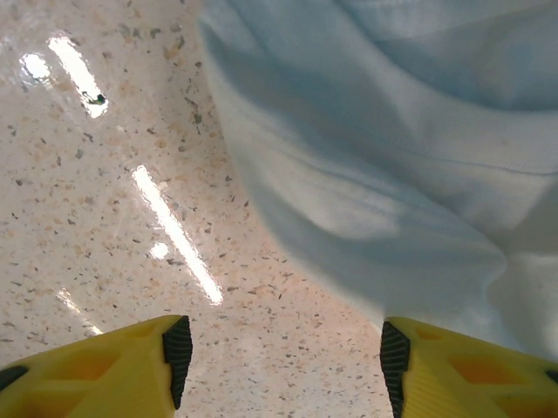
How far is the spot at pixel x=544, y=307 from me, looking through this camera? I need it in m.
0.144 m
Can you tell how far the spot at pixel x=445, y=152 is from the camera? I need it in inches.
4.4 in
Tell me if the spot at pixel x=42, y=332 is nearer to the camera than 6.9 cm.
No
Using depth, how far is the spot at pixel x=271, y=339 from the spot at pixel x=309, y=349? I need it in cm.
2.1 cm
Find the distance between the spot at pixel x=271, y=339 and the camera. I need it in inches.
6.3 in
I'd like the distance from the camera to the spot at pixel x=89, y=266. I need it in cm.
13.0 cm
